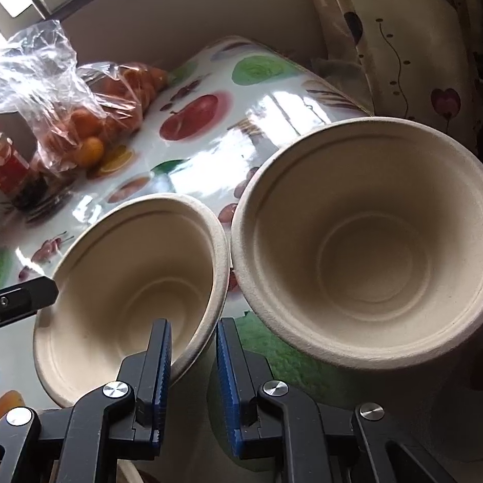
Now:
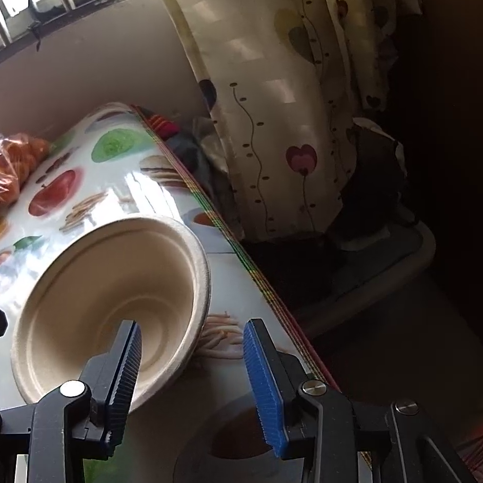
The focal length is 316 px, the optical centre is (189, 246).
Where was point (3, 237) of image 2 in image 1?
[132, 164]
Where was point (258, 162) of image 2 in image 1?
[404, 101]
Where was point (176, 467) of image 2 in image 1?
[433, 408]
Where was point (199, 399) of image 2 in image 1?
hidden
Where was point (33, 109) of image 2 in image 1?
[141, 43]
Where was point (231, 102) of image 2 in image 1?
[378, 38]
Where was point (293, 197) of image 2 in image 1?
hidden
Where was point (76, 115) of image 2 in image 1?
[189, 49]
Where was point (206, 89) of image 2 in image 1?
[352, 22]
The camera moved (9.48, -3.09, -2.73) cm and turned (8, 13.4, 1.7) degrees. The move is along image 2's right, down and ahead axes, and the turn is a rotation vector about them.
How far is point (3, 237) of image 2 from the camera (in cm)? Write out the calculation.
Same point in image 1: (132, 164)
Lens distortion: too large to triangulate
Depth by eye ≈ 36.5 cm
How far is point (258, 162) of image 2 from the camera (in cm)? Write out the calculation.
Same point in image 1: (404, 101)
Lens distortion: too large to triangulate
Depth by eye ≈ 40.3 cm
